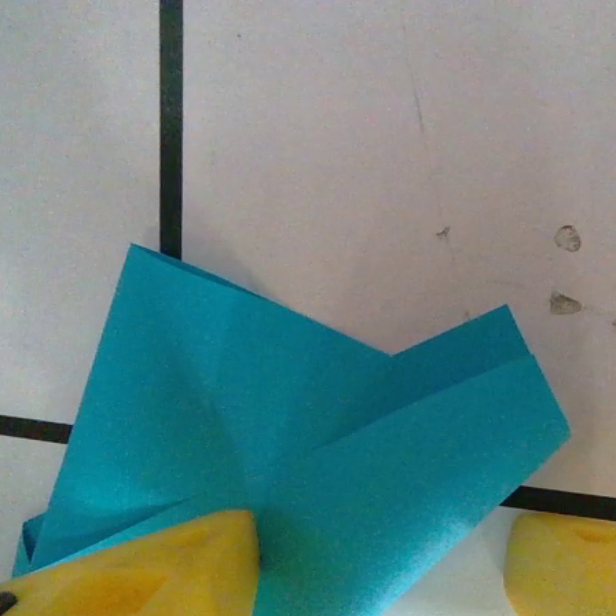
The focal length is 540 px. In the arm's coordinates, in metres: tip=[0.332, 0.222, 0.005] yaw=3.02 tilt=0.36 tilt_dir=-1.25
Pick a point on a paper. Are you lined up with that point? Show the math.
Paper: at (367, 457)
Spot straight below the gripper: (389, 536)
Offset right in the image ≈ -0.002 m
Offset up in the image ≈ 0.017 m
Image right, in the arm's axes = (cos(yaw), sin(yaw)) = (cos(3.02), sin(3.02)) = (-0.993, 0.121)
Image up, in the arm's axes = (-sin(yaw), cos(yaw)) = (-0.121, -0.993)
Move = offset right * image right + offset up * image up = -0.002 * (-0.993, 0.121) + 0.017 * (-0.121, -0.993) = (0.000, -0.017) m
Goal = tip + move = (0.332, 0.222) + (0.000, -0.017) = (0.332, 0.205) m
Distance to move = sqrt(0.000^2 + (-0.017)^2) = 0.017 m
Lined up (within 0.02 m)? 0.017 < 0.02, so yes
